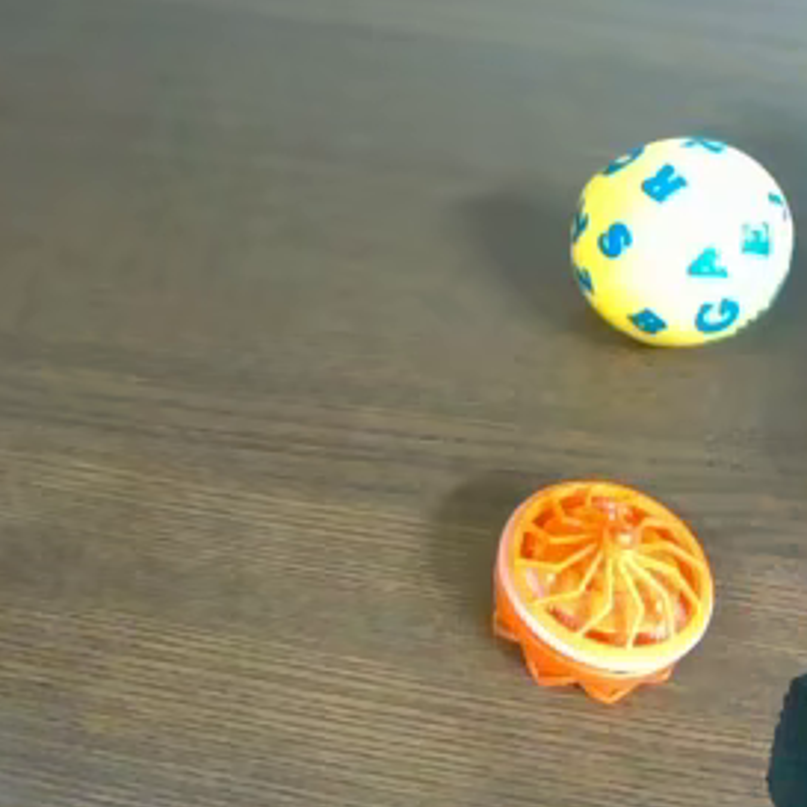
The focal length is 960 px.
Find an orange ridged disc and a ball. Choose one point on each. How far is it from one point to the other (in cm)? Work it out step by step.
Orange ridged disc: pixel (604, 577), depth ≈ 22.9 cm
Ball: pixel (684, 217), depth ≈ 27.6 cm
Gap across the image ≈ 10.2 cm
Depth gap = 27.6 − 22.9 = 4.7 cm
Straight-line distance = √(gap across the image² + depth gap²) = √(10.2² + 4.7²) = 11.2 cm
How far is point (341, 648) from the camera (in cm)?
24.4
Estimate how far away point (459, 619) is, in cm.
25.1
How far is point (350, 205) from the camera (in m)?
0.37
